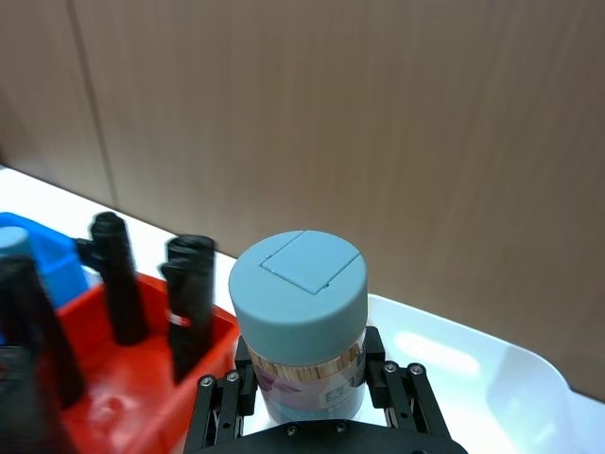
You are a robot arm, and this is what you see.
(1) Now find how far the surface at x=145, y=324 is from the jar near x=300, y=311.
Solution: Around 38.6cm
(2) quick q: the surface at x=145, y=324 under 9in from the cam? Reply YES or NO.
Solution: NO
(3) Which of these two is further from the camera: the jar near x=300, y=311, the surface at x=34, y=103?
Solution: The surface at x=34, y=103
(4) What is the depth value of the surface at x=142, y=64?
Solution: Around 50.3cm
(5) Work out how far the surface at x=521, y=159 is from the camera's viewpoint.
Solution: Around 34.2cm
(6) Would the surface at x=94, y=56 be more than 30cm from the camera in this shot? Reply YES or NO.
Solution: YES
